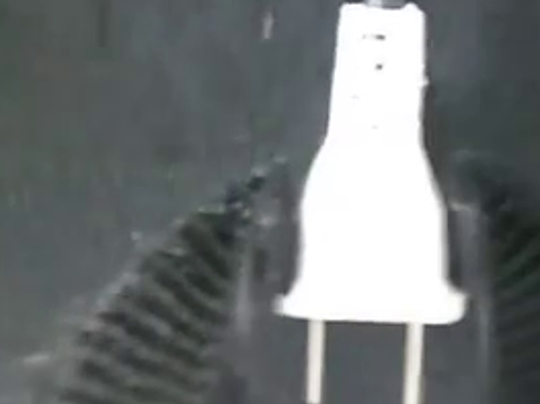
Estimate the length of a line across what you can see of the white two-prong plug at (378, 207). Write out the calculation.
True size: about 1.9 cm
Endpoints: (304, 191), (446, 222)
Apparent size = sqrt((446 - 304)^2 + (222 - 191)^2) = 145 px
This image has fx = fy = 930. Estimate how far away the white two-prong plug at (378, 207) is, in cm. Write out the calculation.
Depth = focal length * true size / apparent size = 930 * 1.9 / 145 = 12.2 cm
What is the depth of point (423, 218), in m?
0.118
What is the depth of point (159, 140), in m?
0.151
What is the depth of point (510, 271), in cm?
10.5
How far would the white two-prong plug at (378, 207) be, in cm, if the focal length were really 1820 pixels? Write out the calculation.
Depth = focal length * true size / apparent size = 1820 * 1.9 / 145 = 23.8 cm
